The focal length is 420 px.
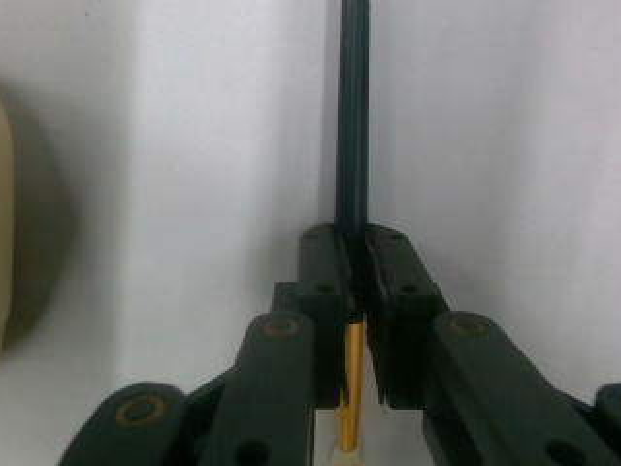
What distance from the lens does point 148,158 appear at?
100mm

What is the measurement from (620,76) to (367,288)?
0.273ft

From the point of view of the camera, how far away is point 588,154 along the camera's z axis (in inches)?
4.16

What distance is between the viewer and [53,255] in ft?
0.339

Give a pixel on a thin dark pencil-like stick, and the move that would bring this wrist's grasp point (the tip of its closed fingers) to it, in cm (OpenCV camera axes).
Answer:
(350, 117), offset (-0.1, -3.3, -2.1)

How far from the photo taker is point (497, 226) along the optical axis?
108mm

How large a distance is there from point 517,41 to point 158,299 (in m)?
0.108

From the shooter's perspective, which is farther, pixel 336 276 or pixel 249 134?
pixel 249 134

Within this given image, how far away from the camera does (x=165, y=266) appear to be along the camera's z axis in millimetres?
105

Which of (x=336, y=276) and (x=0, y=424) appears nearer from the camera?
(x=336, y=276)

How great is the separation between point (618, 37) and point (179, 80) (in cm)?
10.5

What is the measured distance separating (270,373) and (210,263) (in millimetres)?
53

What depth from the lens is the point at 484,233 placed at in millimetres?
108

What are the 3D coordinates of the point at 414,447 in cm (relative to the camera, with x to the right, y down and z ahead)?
(2.9, 6.1, 11.9)

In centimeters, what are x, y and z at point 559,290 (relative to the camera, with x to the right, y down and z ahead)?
(6.7, 1.5, 11.2)

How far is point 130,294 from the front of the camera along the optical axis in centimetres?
10.6

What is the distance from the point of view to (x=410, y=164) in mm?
104
